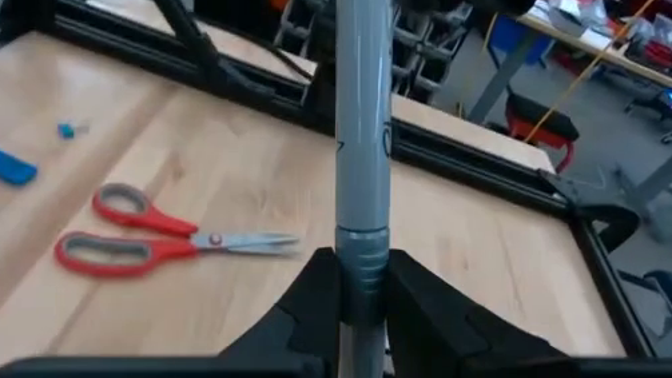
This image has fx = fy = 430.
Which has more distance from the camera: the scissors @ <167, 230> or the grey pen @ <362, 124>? The scissors.
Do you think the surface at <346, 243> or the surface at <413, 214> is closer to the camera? The surface at <346, 243>.
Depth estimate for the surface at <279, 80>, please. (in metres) 0.558 m.
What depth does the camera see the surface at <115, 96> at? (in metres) 0.454 m.
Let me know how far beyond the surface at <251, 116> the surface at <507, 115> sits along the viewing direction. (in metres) 1.818 m.
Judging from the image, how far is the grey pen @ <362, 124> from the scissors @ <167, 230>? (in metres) 0.297 m.
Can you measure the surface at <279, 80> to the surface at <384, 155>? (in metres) 0.490 m.
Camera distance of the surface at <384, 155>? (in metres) 0.094 m.
